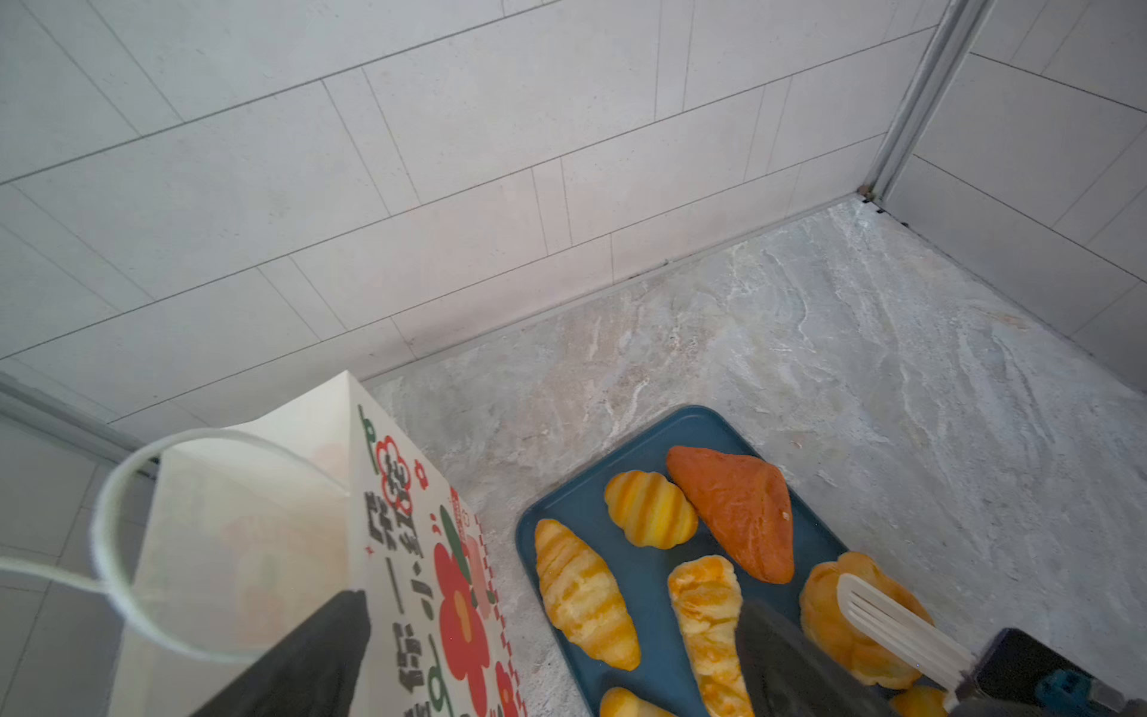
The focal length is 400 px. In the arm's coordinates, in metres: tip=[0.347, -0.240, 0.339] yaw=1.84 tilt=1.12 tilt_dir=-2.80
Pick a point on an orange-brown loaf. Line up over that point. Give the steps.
Orange-brown loaf: pixel (738, 508)
Spot straight below the gripper: (601, 679)
Gap right in the picture ≈ 0.139 m
Gap up in the picture ≈ 0.117 m
Picture right, in the arm's axes = (cos(yaw), sin(yaw)) = (cos(1.84), sin(1.84)) = (-0.266, 0.964)
Picture up, in the arm's axes = (-sin(yaw), cos(yaw)) = (-0.964, -0.266)
Move = gap right × picture right + gap up × picture up = 0.139 × (-0.266, 0.964) + 0.117 × (-0.964, -0.266) = (-0.150, 0.103) m
Goal = tip + move = (0.347, -0.240) + (-0.150, 0.103) = (0.197, -0.137) m
Length of the move = √((-0.150)² + 0.103²) = 0.182 m
Lined up before moving (within 0.02 m)? 0.182 ≥ 0.02, so no
